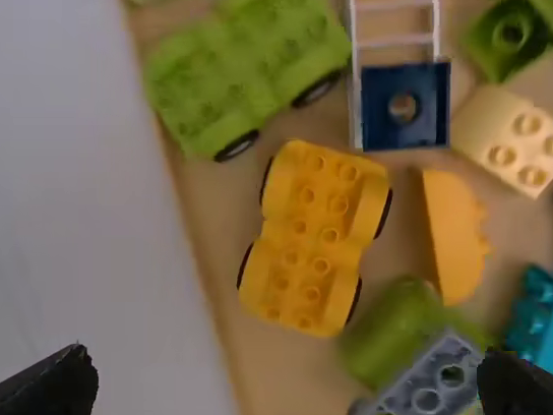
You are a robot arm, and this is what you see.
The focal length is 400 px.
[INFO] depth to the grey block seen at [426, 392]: 181 millimetres
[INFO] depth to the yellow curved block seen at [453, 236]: 184 millimetres
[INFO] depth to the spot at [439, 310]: 193 millimetres
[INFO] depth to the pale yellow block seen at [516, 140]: 182 millimetres
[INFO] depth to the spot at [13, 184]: 262 millimetres
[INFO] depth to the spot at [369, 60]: 198 millimetres
